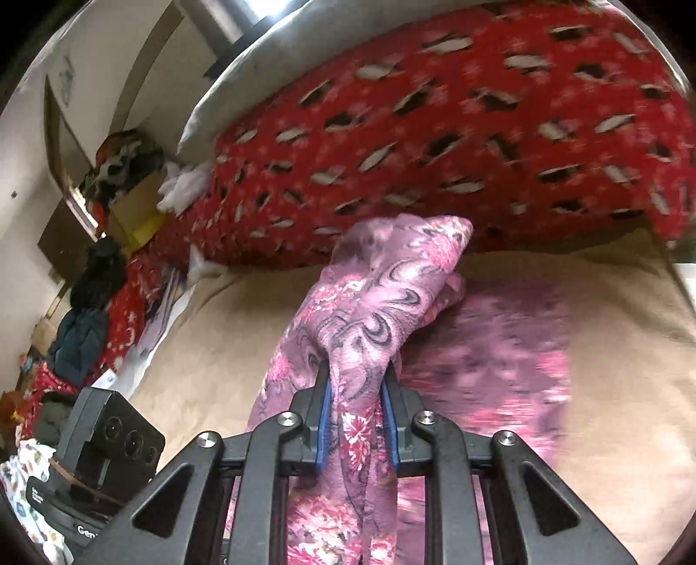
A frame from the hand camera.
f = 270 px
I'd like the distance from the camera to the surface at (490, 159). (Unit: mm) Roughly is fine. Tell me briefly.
The surface at (490, 159) appears at a camera distance of 227mm.
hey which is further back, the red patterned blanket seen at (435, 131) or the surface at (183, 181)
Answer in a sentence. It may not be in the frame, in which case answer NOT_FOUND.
Of the pair the red patterned blanket seen at (435, 131) and the surface at (183, 181), the one farther out is the surface at (183, 181).
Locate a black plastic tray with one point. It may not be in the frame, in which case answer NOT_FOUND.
NOT_FOUND
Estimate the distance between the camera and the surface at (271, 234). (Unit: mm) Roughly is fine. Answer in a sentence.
In this image, the depth of the surface at (271, 234) is roughly 474mm.
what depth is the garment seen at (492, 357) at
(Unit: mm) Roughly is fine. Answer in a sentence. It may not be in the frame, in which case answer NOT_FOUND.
Seen from the camera, the garment seen at (492, 357) lies at a depth of 173mm.
